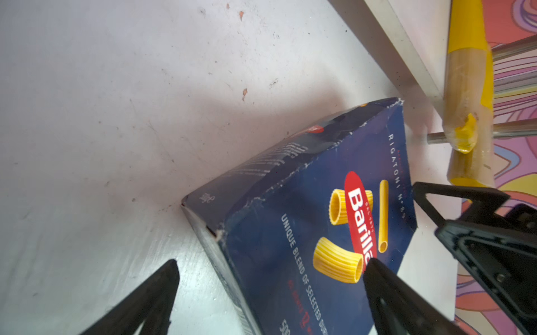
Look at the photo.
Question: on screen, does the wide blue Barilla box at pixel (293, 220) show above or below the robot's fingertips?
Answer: Above.

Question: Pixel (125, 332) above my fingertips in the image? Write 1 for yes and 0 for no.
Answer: 0.

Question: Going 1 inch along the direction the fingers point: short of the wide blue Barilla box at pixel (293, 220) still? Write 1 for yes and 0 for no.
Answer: 0

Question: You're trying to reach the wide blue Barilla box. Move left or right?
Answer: Right.

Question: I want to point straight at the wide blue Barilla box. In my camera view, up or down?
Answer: Up.

